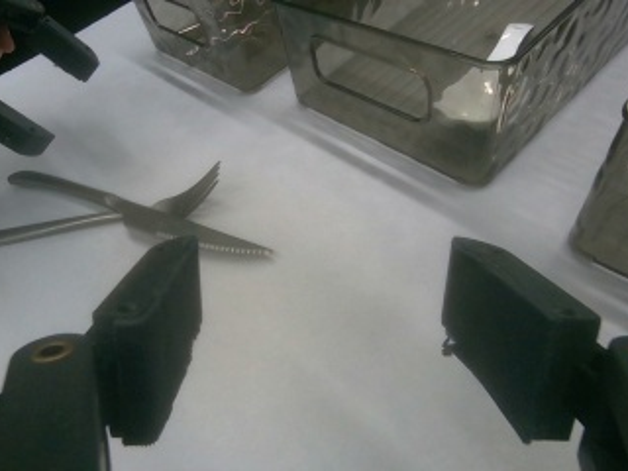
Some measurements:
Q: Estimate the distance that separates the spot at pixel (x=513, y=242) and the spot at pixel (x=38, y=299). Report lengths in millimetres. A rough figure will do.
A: About 265 mm.
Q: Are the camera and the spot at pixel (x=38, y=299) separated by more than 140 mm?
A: Yes.
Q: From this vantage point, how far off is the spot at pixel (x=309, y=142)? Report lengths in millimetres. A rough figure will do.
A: About 284 mm.
